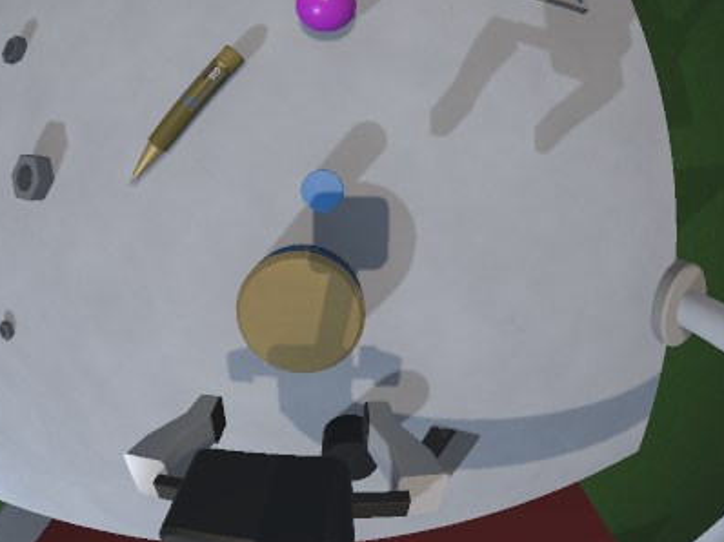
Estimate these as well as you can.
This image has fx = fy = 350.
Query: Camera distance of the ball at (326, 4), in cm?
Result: roughly 17 centimetres
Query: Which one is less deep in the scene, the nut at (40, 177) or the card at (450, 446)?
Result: the nut
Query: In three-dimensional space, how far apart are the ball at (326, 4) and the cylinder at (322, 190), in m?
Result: roughly 0.12 metres
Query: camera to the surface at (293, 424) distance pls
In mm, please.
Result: roughly 277 millimetres
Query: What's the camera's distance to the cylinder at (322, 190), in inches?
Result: roughly 8 inches
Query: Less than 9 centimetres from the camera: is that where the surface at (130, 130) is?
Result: no
